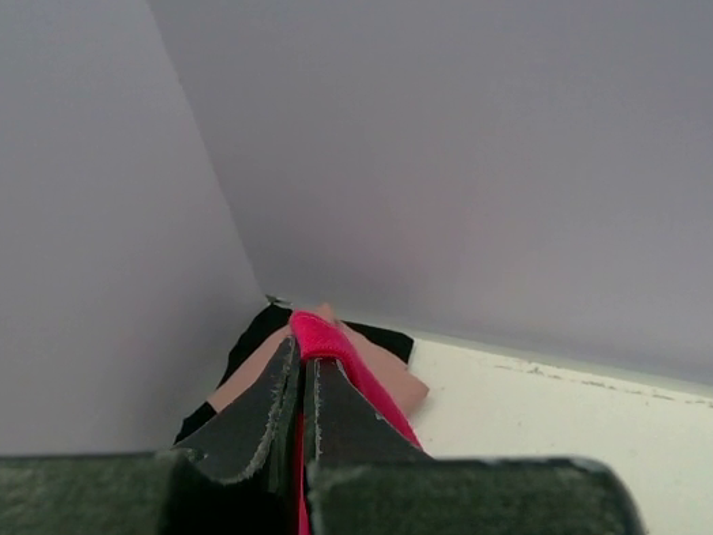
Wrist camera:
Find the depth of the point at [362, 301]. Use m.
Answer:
About 0.816 m
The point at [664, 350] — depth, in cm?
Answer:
About 64.8 cm
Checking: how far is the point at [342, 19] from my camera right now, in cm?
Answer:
About 52.1 cm
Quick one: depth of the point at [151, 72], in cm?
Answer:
About 62.3 cm
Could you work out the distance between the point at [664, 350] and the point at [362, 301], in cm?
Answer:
About 40.2 cm
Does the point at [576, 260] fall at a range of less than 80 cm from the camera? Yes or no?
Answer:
Yes
